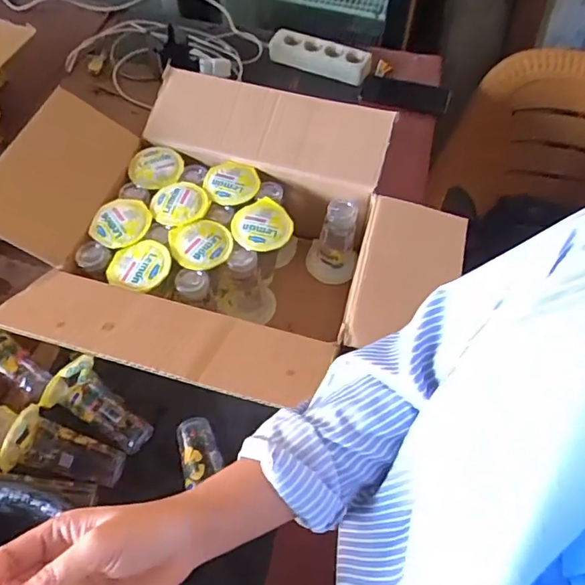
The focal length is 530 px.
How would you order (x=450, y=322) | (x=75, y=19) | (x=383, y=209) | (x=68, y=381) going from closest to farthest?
(x=450, y=322)
(x=68, y=381)
(x=383, y=209)
(x=75, y=19)

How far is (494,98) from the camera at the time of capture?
3.804 feet

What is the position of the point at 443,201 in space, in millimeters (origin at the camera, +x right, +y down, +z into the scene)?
(350, -212, 1227)

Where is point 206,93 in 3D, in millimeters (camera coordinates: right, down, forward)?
(-128, -296, 788)

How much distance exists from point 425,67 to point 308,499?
3.557 feet

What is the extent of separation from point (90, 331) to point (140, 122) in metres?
0.567

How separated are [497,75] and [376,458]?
1.043 metres

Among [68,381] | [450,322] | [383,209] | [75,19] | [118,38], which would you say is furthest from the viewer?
[75,19]

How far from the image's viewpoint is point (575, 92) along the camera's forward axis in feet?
3.882

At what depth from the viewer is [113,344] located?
501 mm

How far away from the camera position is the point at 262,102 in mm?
785

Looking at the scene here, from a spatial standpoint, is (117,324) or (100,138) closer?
(117,324)

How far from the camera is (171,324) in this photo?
54.1 centimetres

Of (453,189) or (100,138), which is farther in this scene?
(453,189)

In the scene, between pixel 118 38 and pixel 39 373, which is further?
pixel 118 38

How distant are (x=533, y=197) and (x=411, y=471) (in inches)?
42.48

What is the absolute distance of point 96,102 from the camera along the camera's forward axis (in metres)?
0.979

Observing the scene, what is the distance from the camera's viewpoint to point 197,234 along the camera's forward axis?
0.650m

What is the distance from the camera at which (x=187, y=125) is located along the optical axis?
2.747 ft

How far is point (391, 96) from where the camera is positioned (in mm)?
1055

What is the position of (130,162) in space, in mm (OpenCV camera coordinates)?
(-221, -177, 725)

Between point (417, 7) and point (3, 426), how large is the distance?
1538 millimetres

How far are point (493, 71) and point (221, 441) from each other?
97.4cm
